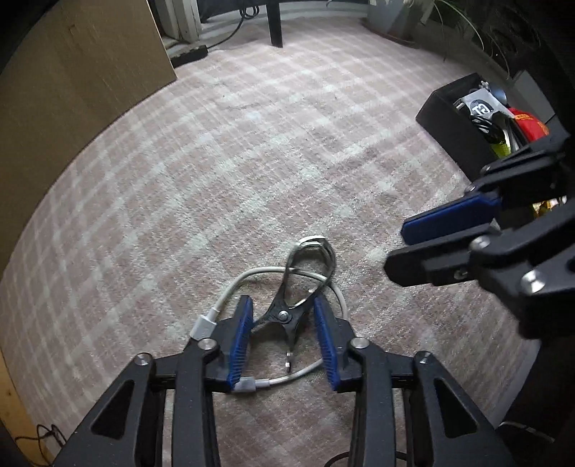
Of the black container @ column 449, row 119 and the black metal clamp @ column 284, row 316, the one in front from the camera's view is the black metal clamp.
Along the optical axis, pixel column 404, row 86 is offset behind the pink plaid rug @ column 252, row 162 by 1.5 inches.
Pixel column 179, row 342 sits 4.7 inches from the camera.
